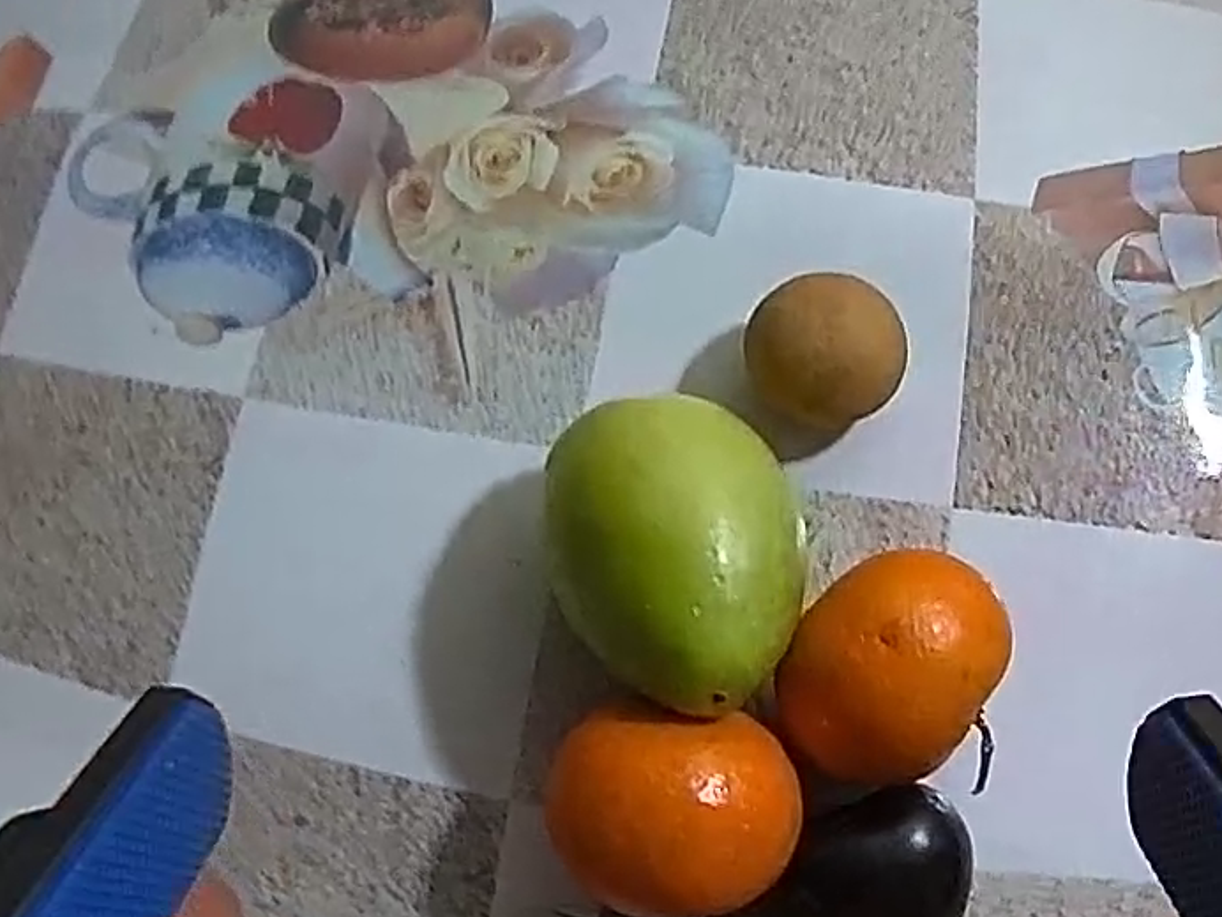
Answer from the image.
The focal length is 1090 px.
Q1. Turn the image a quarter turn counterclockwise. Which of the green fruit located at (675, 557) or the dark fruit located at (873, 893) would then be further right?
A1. the dark fruit

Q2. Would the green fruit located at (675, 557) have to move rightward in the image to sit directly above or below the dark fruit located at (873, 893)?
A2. yes

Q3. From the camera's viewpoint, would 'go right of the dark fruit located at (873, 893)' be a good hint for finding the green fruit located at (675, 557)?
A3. no

